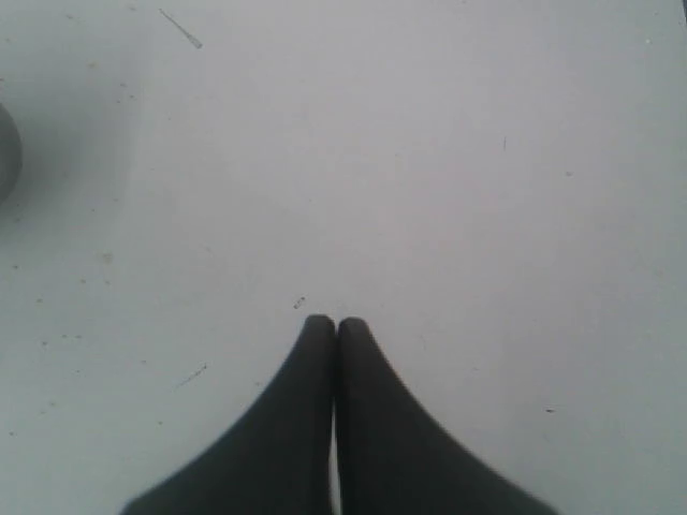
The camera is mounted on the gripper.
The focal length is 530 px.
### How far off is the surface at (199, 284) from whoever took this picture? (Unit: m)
0.300 m

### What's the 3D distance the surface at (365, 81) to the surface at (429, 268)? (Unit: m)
0.140 m

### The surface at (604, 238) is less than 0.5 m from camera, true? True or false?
true

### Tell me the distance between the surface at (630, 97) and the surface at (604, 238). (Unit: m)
0.116 m

